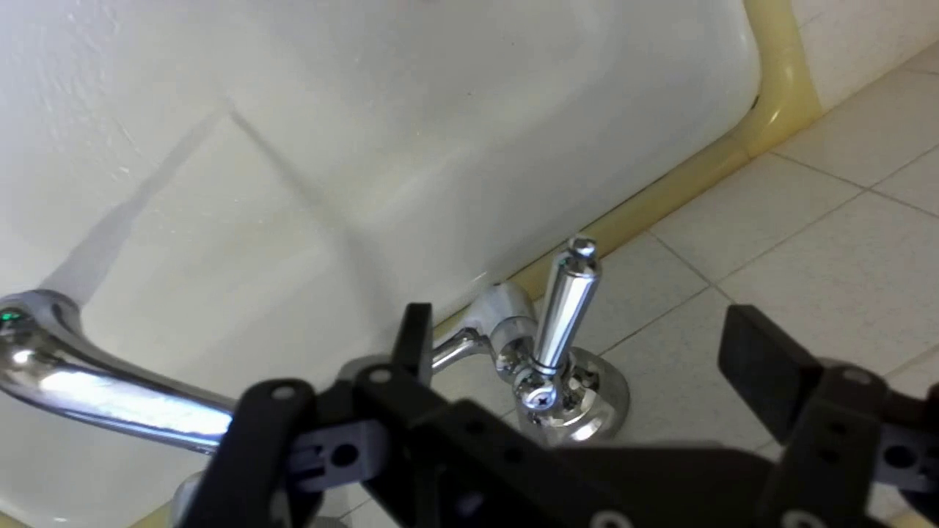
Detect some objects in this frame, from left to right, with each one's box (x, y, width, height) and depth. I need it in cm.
- chrome faucet: [0, 237, 629, 217], 24.0 cm
- white sink: [0, 0, 759, 528], 53.0 cm

